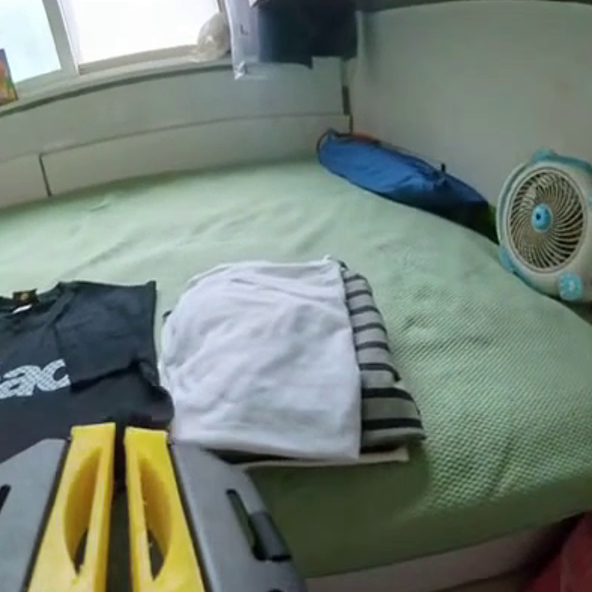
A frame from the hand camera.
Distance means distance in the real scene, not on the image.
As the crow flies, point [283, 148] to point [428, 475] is 1.7 m.
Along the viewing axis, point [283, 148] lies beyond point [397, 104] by 0.3 m.
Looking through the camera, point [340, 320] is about 0.6 m away.
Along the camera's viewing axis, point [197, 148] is 1.9 m out.
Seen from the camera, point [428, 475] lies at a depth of 0.5 m.
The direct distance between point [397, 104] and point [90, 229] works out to 1.2 m.
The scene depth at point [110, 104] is 1.7 m.
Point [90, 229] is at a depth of 1.2 m.
